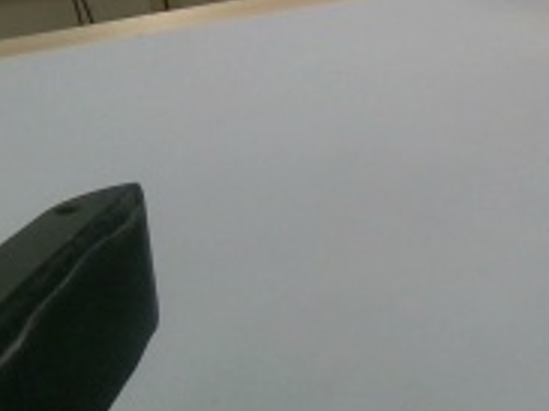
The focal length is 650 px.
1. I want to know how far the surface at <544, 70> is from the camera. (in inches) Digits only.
14.9
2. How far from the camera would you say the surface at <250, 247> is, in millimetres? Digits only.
272
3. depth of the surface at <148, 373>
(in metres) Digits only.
0.226
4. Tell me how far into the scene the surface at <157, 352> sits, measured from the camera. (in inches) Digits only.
9.2
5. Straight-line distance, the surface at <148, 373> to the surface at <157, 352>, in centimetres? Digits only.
0.9
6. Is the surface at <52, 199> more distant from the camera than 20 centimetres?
yes
